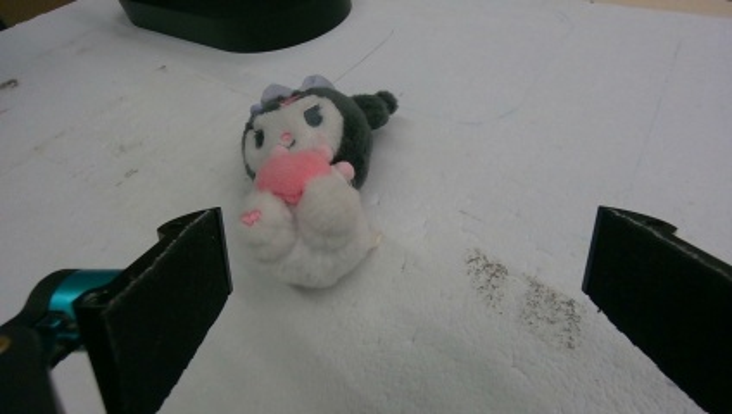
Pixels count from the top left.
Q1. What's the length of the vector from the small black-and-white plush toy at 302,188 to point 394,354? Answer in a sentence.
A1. Between the small black-and-white plush toy at 302,188 and point 394,354, the distance is 7.3 centimeters.

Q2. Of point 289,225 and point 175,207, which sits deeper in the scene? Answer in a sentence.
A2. Between point 289,225 and point 175,207, the more distant from the lens is point 175,207.

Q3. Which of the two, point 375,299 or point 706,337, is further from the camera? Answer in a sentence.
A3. Between point 375,299 and point 706,337, the more distant from the lens is point 375,299.

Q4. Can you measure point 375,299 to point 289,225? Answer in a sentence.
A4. The direct distance between point 375,299 and point 289,225 works out to 5.3 centimeters.

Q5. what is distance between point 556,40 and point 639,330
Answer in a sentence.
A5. The real-world distance between point 556,40 and point 639,330 is approximately 27.4 centimeters.

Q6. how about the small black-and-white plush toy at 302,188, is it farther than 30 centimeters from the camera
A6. No

